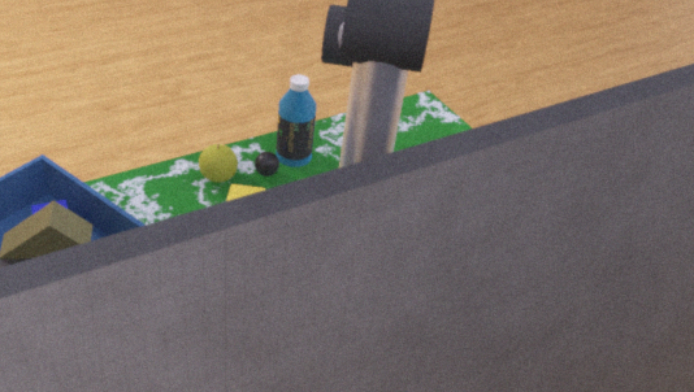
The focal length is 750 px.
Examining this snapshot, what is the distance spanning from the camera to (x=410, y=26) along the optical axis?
788 mm

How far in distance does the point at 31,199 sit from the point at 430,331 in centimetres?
82.0

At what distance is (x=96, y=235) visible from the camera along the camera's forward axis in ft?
3.71

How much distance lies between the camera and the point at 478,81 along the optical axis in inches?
113.99

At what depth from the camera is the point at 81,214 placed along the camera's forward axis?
1154 millimetres

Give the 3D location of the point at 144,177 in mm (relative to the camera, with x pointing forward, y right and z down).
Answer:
(1250, -343, -32)

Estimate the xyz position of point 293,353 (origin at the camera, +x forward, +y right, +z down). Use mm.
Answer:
(499, -36, 106)

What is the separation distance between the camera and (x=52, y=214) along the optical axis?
959 millimetres

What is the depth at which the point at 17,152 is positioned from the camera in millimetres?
2298

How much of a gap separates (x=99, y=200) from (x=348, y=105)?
444 mm

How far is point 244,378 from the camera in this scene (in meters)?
0.49

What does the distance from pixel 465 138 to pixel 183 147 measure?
2.03 m

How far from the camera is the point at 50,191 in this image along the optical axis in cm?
118.4
